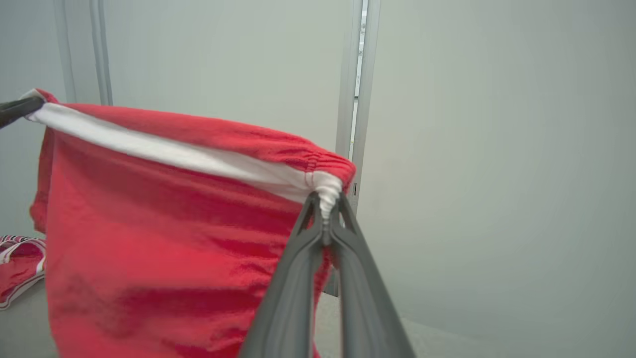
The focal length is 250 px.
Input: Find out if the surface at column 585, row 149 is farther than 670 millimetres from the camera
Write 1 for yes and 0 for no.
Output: 0
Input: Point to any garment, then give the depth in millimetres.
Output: column 164, row 233, 159 millimetres
